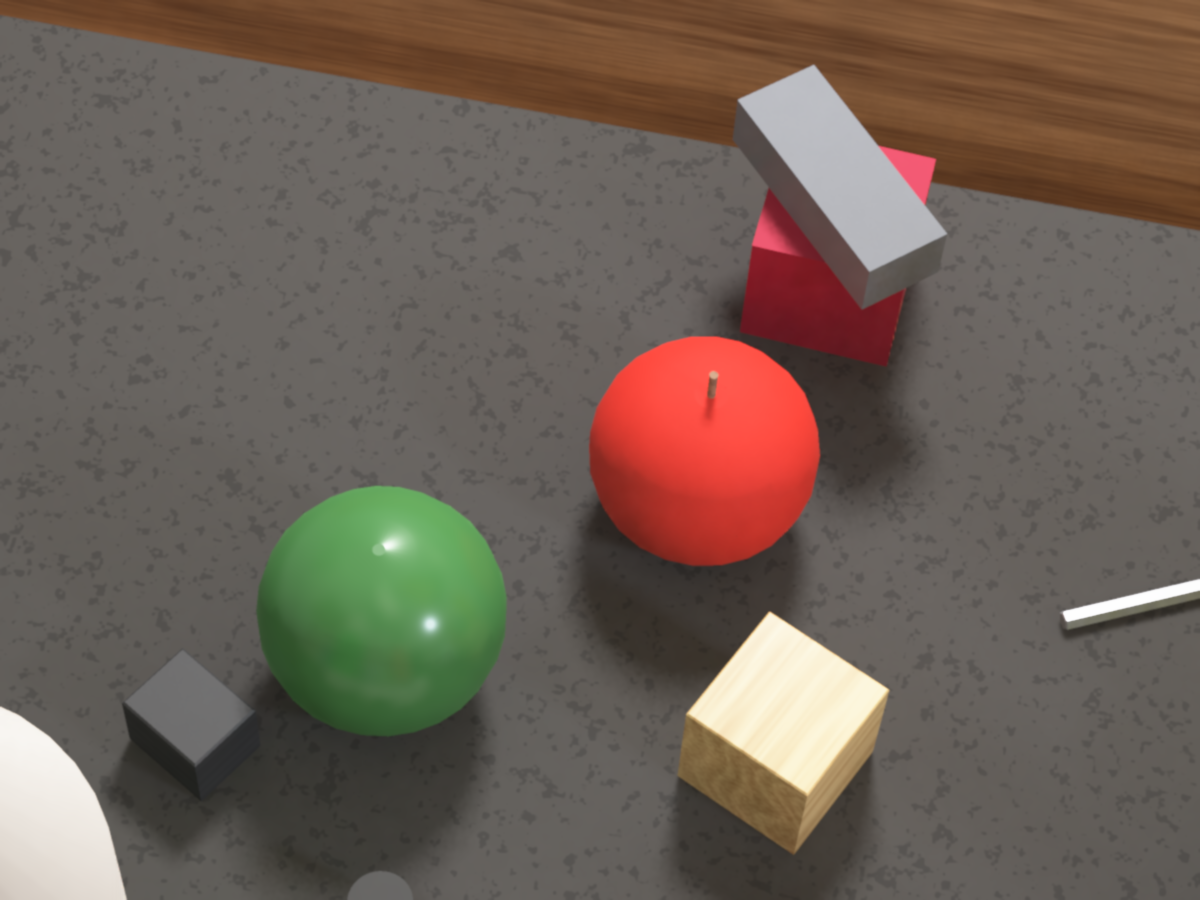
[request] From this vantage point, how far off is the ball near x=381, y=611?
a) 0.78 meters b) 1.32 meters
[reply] a
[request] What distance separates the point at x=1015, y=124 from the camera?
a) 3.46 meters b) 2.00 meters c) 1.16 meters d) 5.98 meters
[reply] c
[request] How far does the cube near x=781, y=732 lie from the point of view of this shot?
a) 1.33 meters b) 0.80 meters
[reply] b
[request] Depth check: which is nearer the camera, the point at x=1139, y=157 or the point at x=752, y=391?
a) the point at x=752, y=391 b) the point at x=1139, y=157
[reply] a
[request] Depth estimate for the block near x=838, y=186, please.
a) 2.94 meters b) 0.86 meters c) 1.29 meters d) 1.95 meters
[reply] b
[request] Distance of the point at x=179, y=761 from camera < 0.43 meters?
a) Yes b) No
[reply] b
